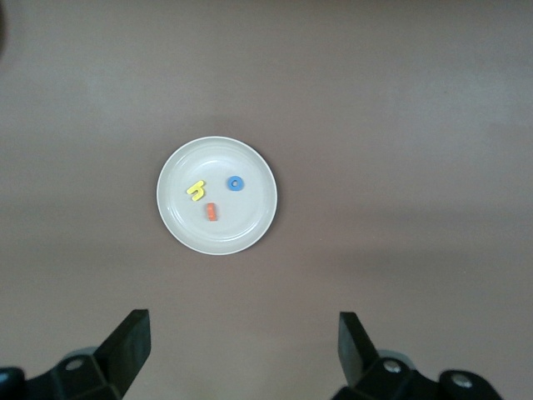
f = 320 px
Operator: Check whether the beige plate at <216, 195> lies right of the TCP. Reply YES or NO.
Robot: NO
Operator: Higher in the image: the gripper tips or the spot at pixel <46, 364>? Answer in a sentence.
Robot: In the image, the gripper tips appear higher than the spot at pixel <46, 364>.
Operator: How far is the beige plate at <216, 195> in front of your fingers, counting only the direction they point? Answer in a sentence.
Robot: To be level with the beige plate at <216, 195>, the gripper must still advance 392 mm.
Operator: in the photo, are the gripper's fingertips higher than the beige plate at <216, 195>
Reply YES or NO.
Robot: NO.
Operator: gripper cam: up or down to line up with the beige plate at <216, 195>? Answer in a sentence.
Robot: From the wrist cam's viewpoint, getting the tool on the beige plate at <216, 195> means going up.
